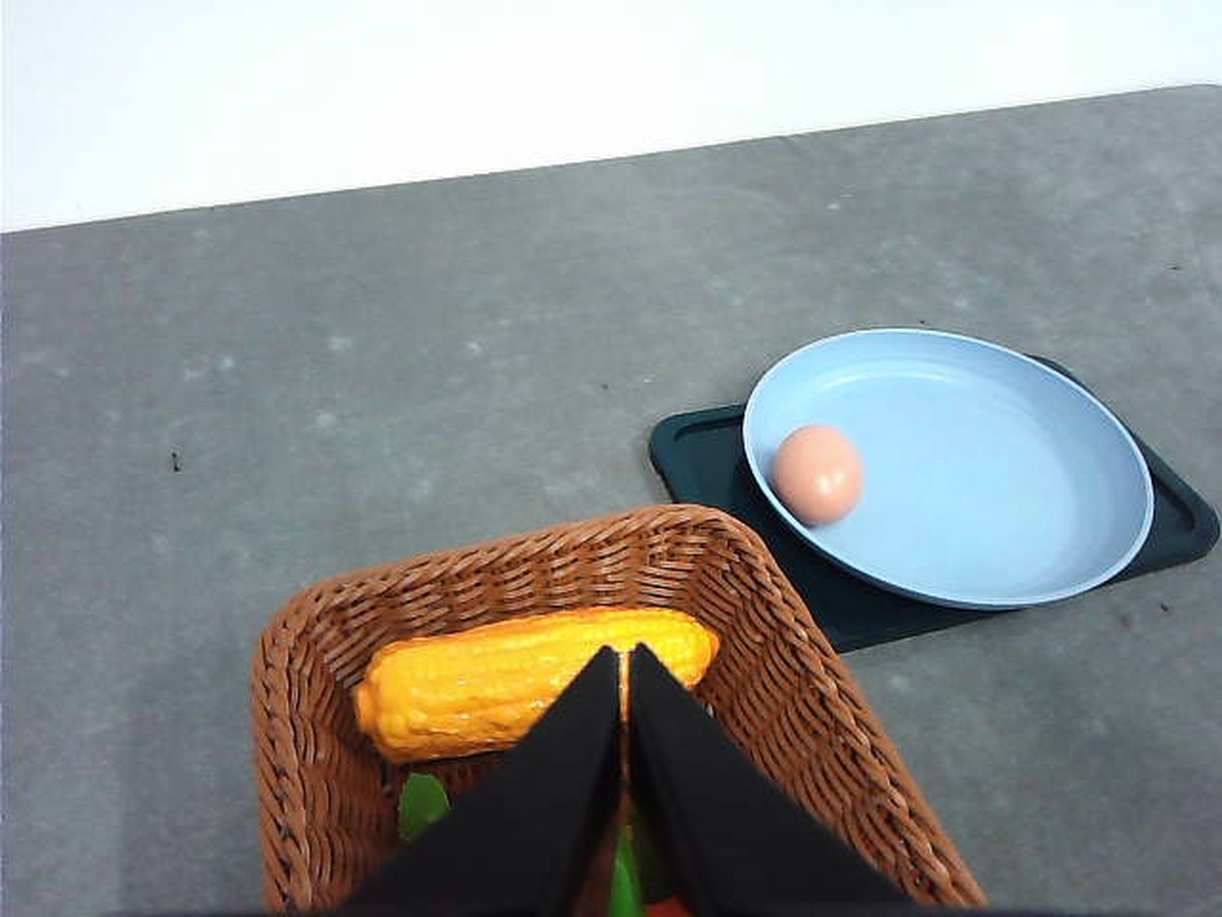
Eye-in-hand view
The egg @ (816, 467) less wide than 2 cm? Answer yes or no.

No.

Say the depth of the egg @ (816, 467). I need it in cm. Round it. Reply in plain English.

The egg @ (816, 467) is at a depth of 43 cm.

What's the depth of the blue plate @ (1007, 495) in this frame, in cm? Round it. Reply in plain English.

The blue plate @ (1007, 495) has a depth from the camera of 47 cm.

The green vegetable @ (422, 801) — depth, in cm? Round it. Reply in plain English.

Looking through the camera, the green vegetable @ (422, 801) is about 27 cm away.

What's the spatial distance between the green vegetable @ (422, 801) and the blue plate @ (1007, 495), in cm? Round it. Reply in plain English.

The 3D distance between the green vegetable @ (422, 801) and the blue plate @ (1007, 495) comes to 34 cm.

